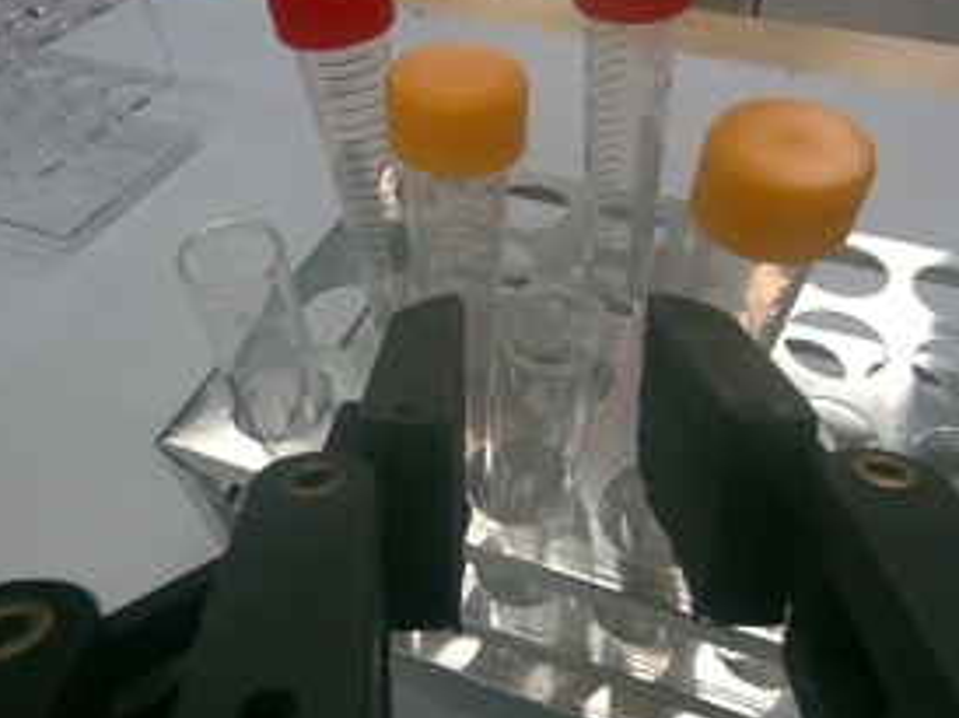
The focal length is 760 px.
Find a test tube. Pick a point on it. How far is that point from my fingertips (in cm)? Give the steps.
Where the fingertips would meet: pixel (559, 411), depth ≈ 11.2 cm
Test tube: pixel (785, 166), depth ≈ 8.9 cm
Ahead = object depth - fingertip depth = 8.9 - 11.2 = -2.3 cm
Right of the fingertips ≈ 2.5 cm
Down from the fingertips ≈ -3.0 cm
Total distance = sqrt(ahead^2 + right^2 + down^2) = sqrt((-2.3)^2 + 2.5^2 + (-3.0)^2) = 4.5 cm
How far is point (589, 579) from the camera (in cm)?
11.0
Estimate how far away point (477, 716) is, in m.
0.17
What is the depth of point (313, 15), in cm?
12.3
